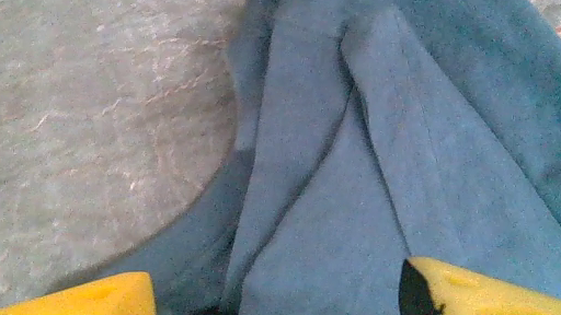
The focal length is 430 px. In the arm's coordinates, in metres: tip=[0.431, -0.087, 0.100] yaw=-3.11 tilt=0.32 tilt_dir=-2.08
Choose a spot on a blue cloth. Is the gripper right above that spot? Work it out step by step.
Blue cloth: pixel (420, 118)
Where the gripper would land: (243, 178)
Gap right in the image: about 0.067 m
Gap up in the image: about 0.022 m
Image right, in the arm's axes = (cos(yaw), sin(yaw)) = (cos(-3.11), sin(-3.11)) = (-1.000, -0.032)
Image up, in the arm's axes = (-sin(yaw), cos(yaw)) = (0.032, -1.000)
Move = gap right * image right + gap up * image up = 0.067 * (-1.000, -0.032) + 0.022 * (0.032, -1.000) = (-0.066, -0.024) m
Target = tip + move = (0.431, -0.087) + (-0.066, -0.024) = (0.365, -0.111) m
Length of the move = sqrt((-0.066)^2 + (-0.024)^2) = 0.070 m
Lined up (within 0.02 m)? 0.070 >= 0.02, so no
